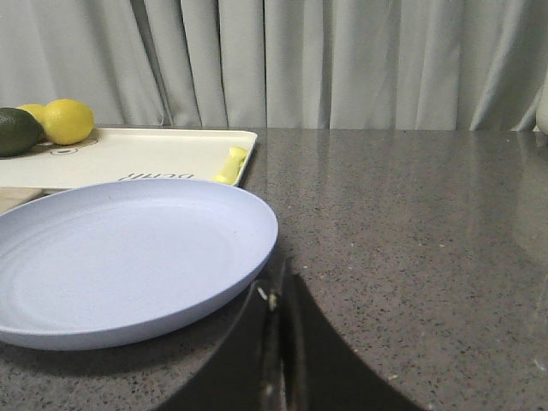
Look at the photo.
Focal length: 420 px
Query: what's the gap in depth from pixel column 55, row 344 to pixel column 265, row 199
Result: ~238 millimetres.
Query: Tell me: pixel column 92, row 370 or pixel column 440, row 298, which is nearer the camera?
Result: Pixel column 92, row 370.
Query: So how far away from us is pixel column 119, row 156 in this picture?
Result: ~589 millimetres.
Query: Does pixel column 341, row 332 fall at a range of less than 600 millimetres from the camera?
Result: Yes.
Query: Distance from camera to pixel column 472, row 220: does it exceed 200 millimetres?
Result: Yes.
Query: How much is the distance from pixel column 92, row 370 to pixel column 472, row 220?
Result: ~337 millimetres.
